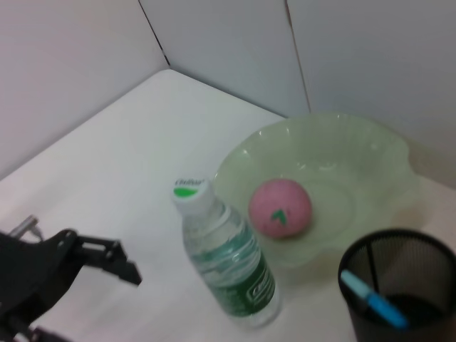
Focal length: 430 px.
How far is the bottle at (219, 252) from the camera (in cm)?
35.3
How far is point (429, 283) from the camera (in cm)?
34.4
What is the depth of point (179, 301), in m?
0.469
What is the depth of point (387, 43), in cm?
39.6
